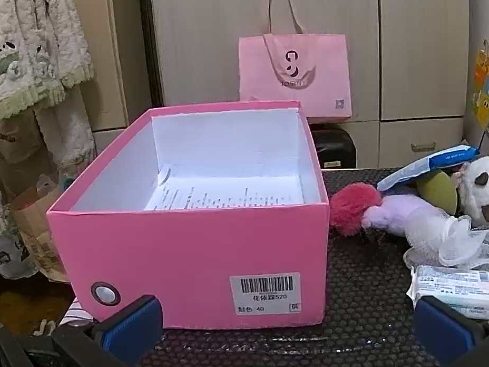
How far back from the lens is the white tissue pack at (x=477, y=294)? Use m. Roughly 0.294 metres from the viewpoint.
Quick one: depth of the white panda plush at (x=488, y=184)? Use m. About 0.374 metres.
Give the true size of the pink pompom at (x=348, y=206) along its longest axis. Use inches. About 2.3 inches.
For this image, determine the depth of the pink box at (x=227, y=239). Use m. I'd estimate 0.266 metres.
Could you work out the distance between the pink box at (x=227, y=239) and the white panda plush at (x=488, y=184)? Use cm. Roughly 27.9 centimetres.
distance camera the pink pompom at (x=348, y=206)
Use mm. That's 406 millimetres.
